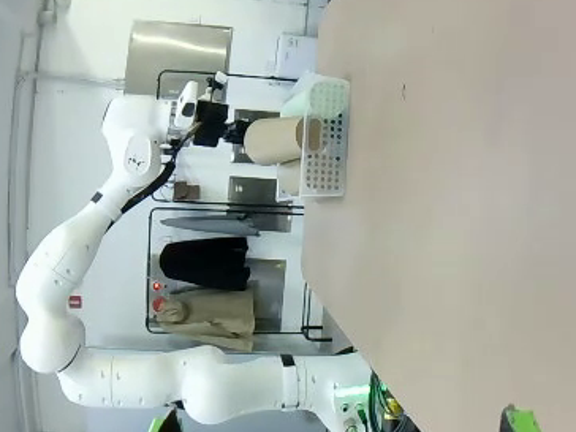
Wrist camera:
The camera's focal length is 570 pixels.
distance camera to pixel (353, 27) (feet) = 3
depth reading for pixel (83, 184) (feet) = 13
camera-to-pixel (75, 72) distance (feet) = 13
measured depth of pixel (57, 24) (feet) = 13
